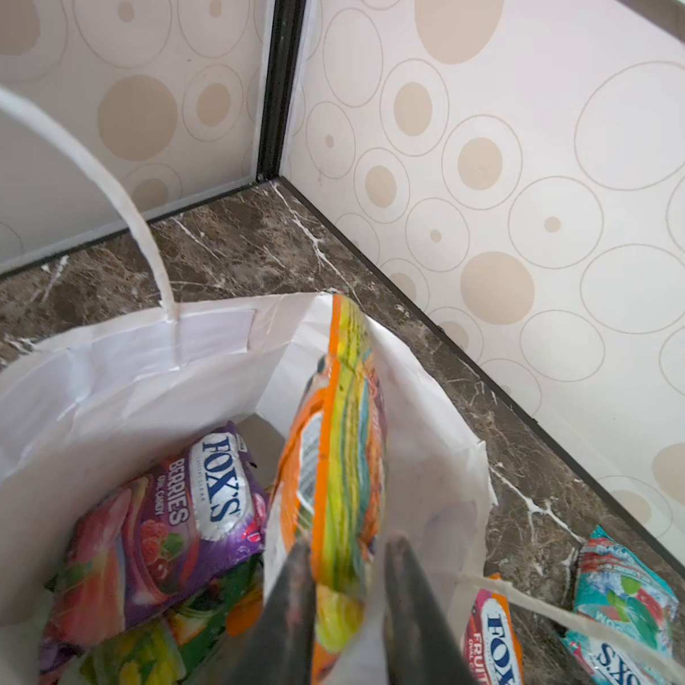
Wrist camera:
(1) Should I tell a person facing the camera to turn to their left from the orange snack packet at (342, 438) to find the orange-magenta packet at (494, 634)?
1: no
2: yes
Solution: 2: yes
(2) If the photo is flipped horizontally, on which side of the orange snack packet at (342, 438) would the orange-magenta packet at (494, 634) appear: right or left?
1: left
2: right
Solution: 1: left
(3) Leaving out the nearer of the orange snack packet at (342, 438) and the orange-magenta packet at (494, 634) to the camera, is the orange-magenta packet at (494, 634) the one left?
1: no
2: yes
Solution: 2: yes
